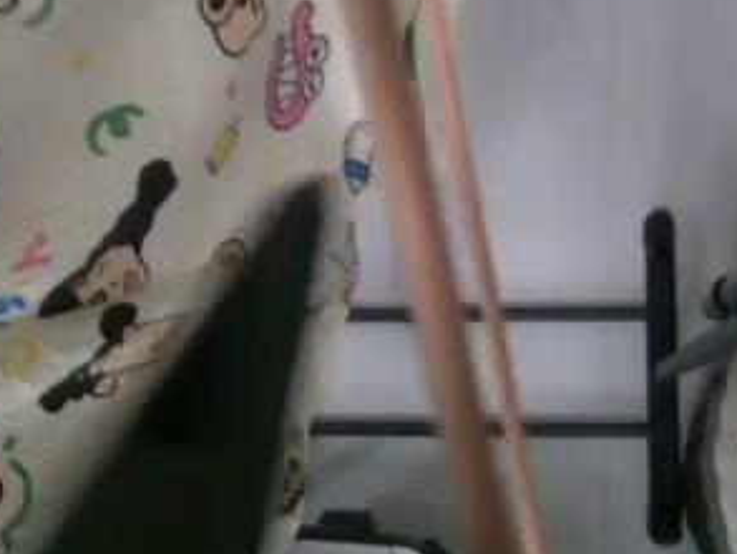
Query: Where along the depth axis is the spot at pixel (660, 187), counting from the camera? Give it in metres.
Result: 1.071 m.
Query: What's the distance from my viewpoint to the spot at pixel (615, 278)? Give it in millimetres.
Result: 1090 mm.
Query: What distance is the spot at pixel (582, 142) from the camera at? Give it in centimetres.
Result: 109.7 cm.
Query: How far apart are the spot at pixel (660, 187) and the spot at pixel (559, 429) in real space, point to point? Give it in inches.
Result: 14.0 in.
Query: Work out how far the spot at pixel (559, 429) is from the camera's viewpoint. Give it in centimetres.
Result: 108.0 cm.
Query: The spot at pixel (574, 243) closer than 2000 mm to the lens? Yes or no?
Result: Yes.
